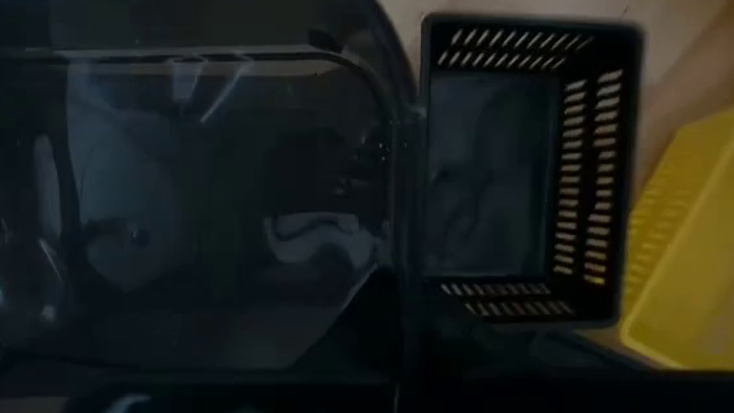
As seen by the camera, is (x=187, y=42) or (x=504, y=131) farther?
(x=504, y=131)

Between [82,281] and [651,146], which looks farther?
[651,146]

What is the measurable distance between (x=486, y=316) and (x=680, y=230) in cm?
11.6

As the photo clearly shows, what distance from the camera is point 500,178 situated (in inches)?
10.26

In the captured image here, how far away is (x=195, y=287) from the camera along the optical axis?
22.7 cm

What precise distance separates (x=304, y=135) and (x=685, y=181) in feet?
0.71

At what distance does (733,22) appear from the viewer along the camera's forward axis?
27.0 centimetres

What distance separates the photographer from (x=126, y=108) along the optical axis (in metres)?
0.22

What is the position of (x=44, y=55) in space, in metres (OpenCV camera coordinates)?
(-0.165, -0.078, 0.214)

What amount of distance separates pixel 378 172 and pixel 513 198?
0.10 meters

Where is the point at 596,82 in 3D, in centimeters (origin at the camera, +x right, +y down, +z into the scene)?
(12.8, -6.9, 23.6)

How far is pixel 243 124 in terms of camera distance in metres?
0.22

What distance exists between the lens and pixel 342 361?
2.38 inches

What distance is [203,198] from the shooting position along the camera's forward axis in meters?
0.22

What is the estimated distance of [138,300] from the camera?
22.8 centimetres

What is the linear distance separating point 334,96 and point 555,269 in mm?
174

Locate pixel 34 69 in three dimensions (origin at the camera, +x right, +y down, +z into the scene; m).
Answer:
(-0.172, -0.071, 0.215)

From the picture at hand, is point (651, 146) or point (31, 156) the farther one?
point (651, 146)

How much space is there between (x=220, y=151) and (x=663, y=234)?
25.2 centimetres

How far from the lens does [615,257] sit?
0.23 meters

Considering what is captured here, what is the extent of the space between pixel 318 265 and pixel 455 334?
0.16m
